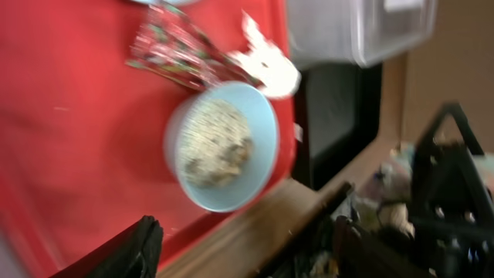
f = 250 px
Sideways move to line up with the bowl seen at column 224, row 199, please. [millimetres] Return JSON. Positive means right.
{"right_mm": -22}

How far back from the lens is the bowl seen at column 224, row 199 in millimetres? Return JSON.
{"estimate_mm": 248}

